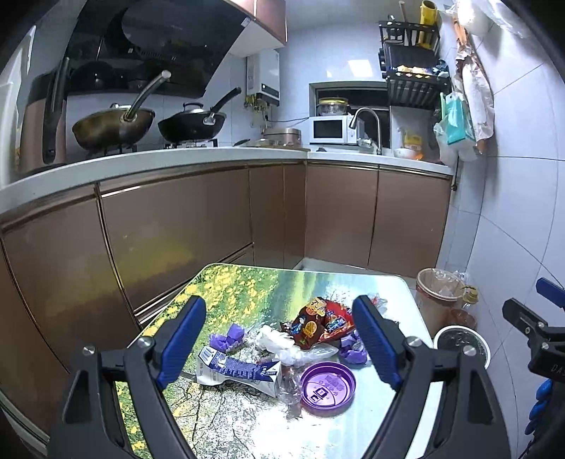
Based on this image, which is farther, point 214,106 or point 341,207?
point 341,207

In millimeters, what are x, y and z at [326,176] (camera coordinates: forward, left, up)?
(1283, -287, 382)

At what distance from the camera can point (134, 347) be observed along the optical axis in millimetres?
66

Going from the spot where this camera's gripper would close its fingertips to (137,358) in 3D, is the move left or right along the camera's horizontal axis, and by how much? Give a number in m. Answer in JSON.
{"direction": "left", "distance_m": 0.055}

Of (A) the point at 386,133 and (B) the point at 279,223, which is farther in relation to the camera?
(A) the point at 386,133

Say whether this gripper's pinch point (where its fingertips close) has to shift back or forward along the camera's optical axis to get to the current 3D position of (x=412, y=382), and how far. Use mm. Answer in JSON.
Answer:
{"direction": "back", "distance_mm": 80}

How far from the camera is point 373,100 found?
1600 mm

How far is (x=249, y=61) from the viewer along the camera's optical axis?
4.368ft

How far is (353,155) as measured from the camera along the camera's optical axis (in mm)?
1154

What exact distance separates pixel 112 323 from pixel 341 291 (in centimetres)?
58.7

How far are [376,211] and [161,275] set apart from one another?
115.6 centimetres

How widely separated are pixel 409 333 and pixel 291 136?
1641mm

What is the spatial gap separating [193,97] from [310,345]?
54.40 inches

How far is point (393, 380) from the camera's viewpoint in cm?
6.3

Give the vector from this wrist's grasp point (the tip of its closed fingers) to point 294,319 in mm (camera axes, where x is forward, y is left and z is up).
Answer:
(260, -29, -120)

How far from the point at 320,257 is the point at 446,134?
111.6cm

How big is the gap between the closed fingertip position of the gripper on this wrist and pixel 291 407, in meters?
0.234

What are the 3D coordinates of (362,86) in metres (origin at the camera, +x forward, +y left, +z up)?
(1.512, -0.750, 1.377)

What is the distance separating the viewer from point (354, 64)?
1.356 meters

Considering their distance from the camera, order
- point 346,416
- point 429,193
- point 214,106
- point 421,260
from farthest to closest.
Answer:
point 421,260 > point 429,193 > point 214,106 > point 346,416

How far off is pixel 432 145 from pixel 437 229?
76.1cm

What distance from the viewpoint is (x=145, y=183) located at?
1.443 ft

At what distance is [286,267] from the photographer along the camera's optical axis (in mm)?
1290

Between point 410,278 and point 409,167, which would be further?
point 410,278

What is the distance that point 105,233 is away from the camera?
0.366m

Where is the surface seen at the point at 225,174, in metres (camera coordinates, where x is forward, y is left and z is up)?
(0.694, 0.184, 0.213)

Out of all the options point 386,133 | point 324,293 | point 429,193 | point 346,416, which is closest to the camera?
point 346,416
